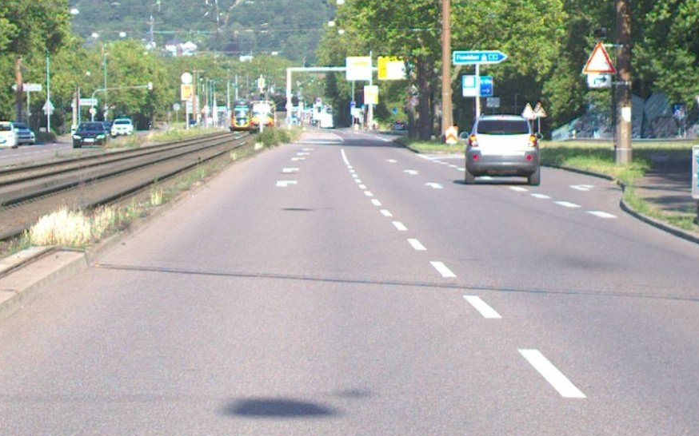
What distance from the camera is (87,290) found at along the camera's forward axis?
22.6 meters

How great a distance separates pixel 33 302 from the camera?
783 inches

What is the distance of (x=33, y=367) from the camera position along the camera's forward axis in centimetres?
1568

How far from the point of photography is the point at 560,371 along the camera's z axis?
16107 millimetres

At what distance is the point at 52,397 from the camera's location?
555 inches

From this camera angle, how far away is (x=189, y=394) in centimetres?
1433

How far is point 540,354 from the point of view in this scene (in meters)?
17.2
